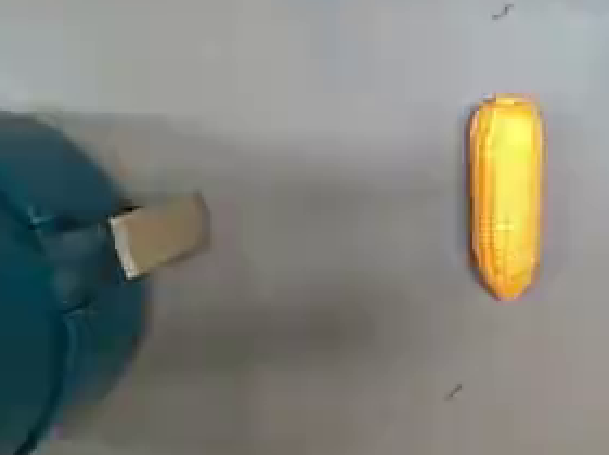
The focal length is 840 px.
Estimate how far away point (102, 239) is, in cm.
48.4
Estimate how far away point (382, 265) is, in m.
0.590
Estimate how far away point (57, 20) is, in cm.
56.5
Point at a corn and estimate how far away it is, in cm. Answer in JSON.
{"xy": [508, 128], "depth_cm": 53.1}
